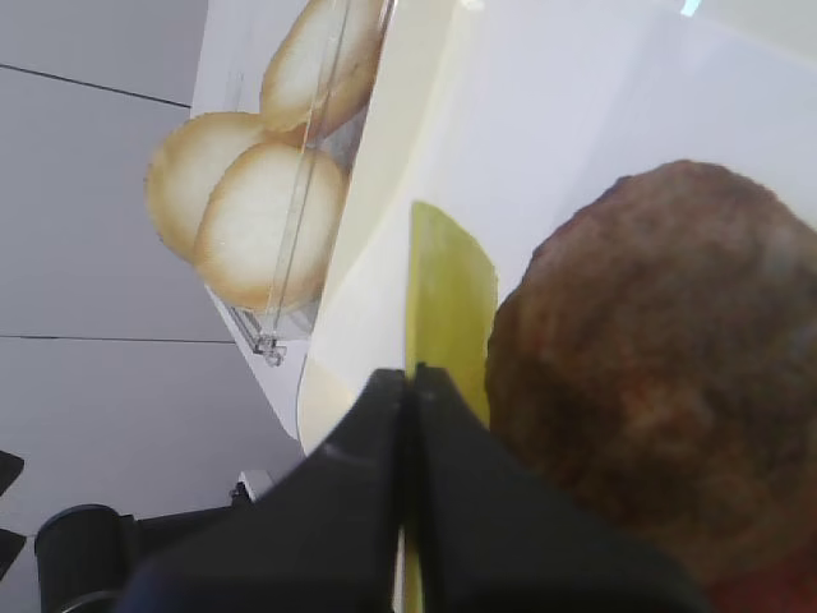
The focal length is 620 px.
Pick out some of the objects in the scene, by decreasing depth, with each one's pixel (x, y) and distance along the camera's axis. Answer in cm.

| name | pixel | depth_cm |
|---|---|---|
| black cylindrical object | [82, 553] | 44.8 |
| clear plastic tray | [266, 23] | 38.2 |
| brown meat patty | [652, 360] | 13.2 |

